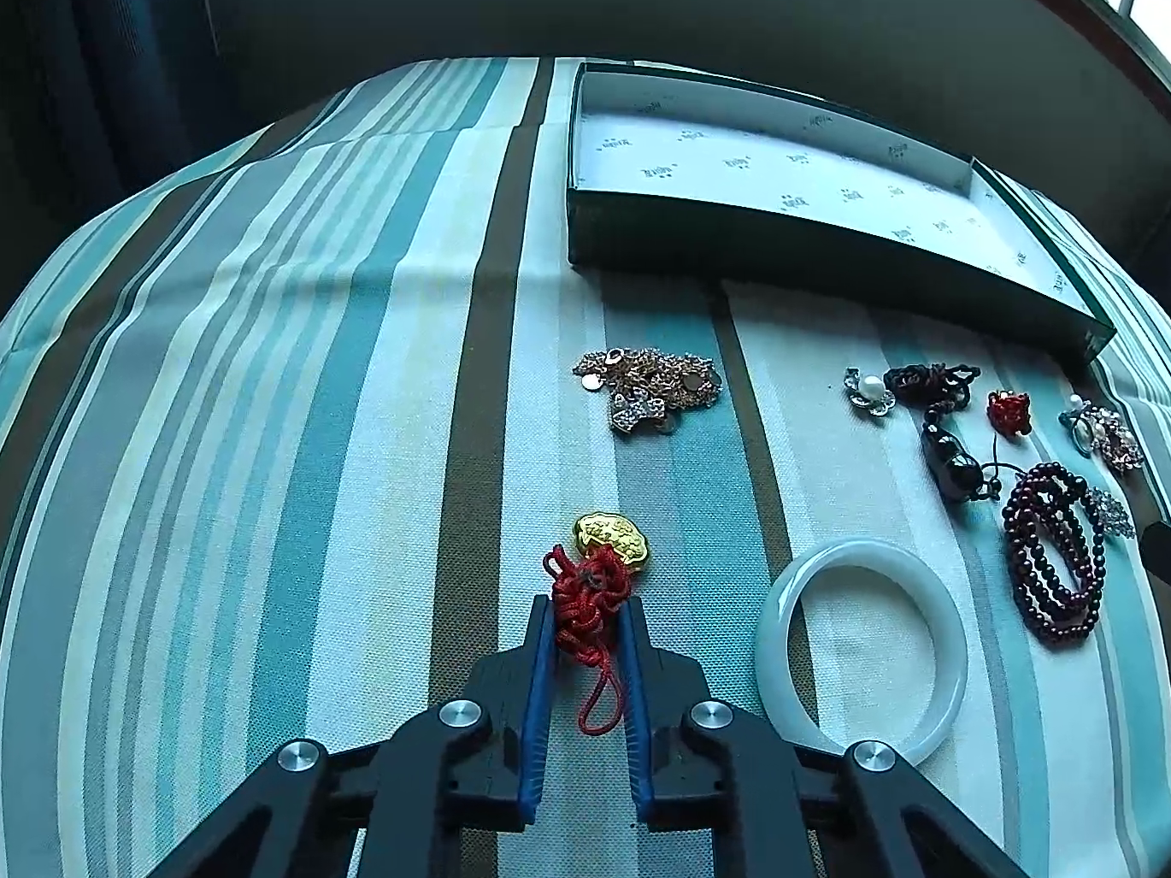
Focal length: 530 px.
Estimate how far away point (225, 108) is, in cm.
49.5
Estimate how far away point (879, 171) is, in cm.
29.7
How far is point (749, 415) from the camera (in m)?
0.166
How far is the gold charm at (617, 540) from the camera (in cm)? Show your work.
True span ≈ 2.1 cm
Edges: (575, 525), (648, 551)
Span in pixels = √((648 − 575)² + (551 − 525)²) = 77 px
Depth = focal length × true span ÷ span in pixels = 530 × 2.1 ÷ 77 = 14.5 cm
